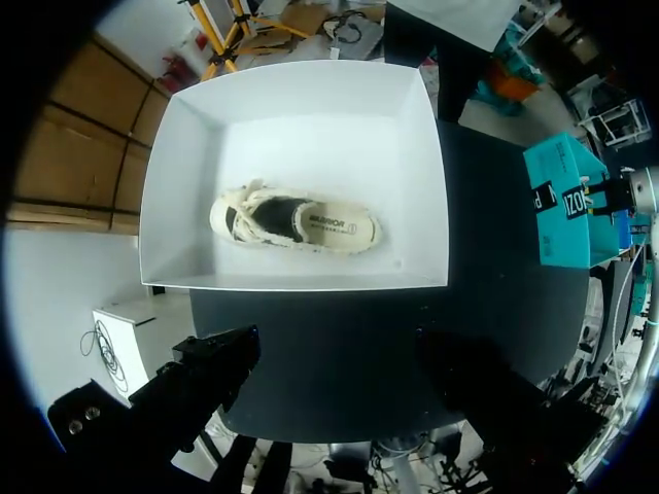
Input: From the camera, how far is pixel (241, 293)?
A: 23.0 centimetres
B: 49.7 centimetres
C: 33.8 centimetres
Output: C: 33.8 centimetres
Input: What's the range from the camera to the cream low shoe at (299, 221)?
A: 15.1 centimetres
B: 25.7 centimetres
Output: B: 25.7 centimetres
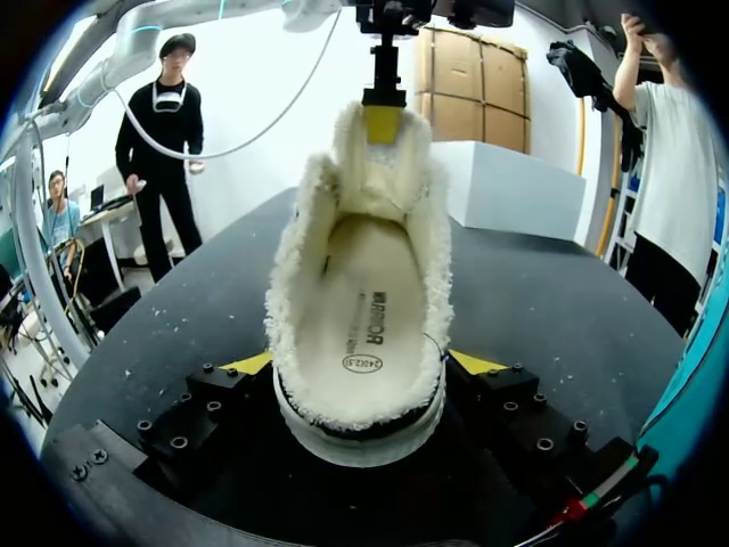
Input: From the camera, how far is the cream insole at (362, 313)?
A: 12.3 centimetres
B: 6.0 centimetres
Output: A: 12.3 centimetres
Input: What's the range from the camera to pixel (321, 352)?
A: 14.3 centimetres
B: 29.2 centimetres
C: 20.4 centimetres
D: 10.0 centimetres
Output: D: 10.0 centimetres
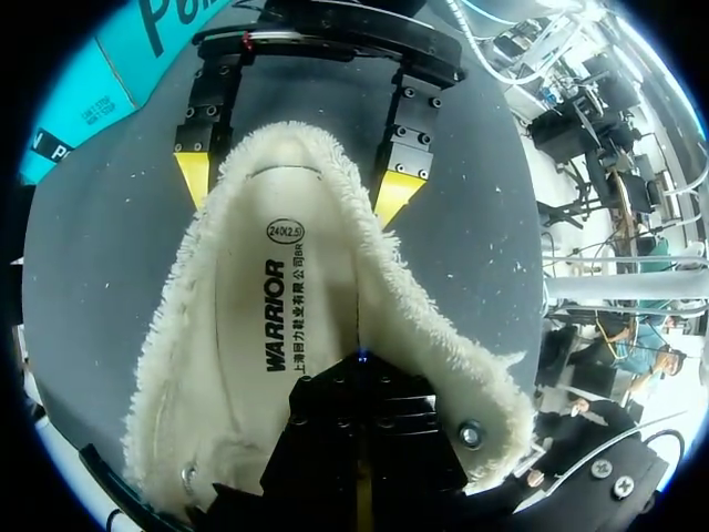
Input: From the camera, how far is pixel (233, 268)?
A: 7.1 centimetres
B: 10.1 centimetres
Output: B: 10.1 centimetres
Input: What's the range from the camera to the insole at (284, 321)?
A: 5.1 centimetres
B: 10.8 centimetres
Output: B: 10.8 centimetres
